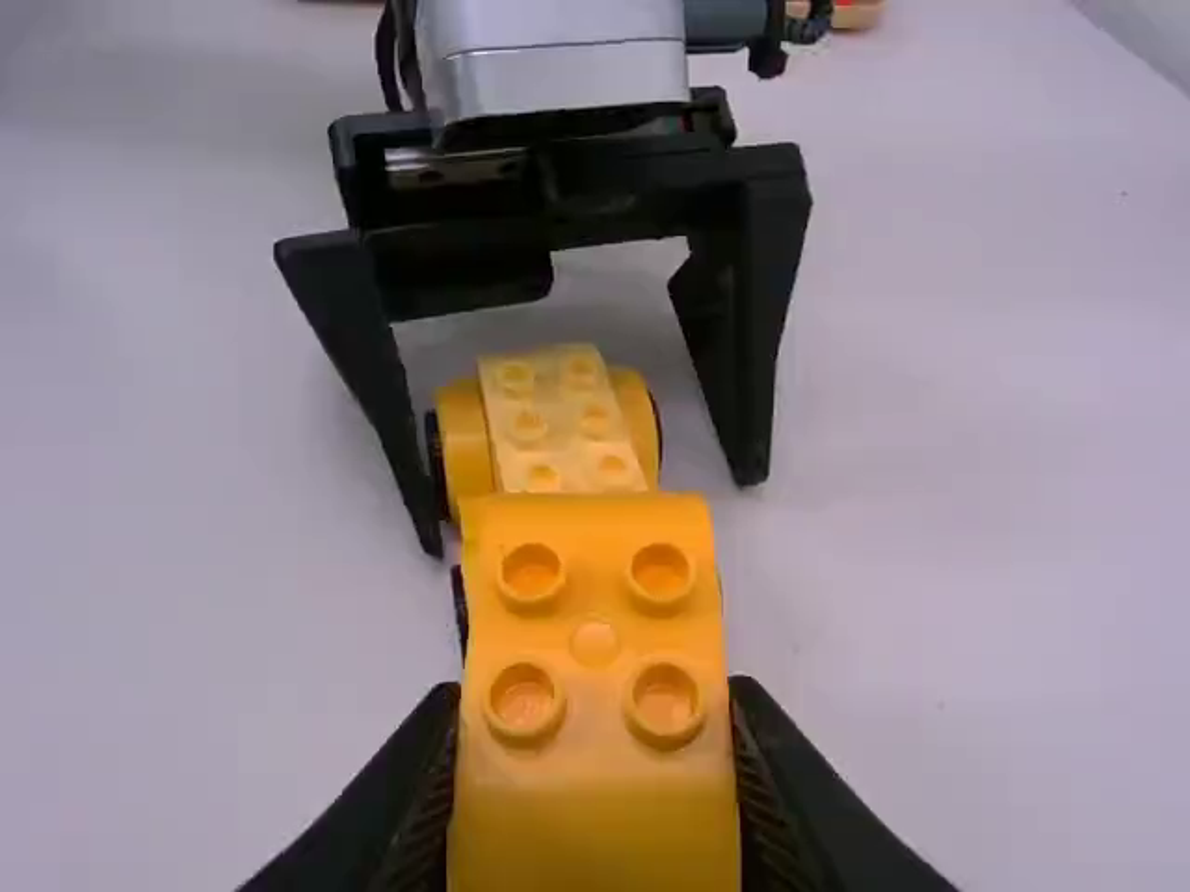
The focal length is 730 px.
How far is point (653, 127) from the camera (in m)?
0.179
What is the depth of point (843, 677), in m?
0.182
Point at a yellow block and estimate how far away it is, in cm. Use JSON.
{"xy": [592, 772], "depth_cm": 8.1}
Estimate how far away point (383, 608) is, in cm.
18.3
